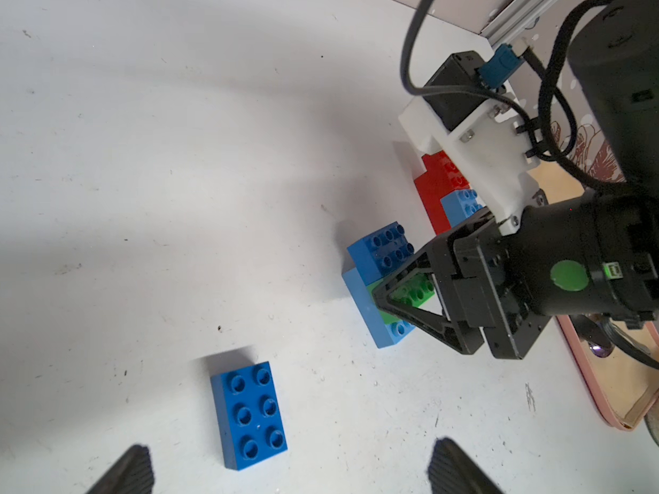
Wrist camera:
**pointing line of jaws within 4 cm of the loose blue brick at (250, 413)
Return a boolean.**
False

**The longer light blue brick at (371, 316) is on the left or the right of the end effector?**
Right.

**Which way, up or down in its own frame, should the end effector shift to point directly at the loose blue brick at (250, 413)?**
Down.

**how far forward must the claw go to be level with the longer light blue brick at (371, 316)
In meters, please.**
0.172 m.

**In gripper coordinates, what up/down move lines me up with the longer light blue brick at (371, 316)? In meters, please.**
Down: 0.085 m.

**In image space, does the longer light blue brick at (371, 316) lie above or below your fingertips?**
Above.

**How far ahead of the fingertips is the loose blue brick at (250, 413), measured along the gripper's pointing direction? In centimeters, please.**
8.0 cm.

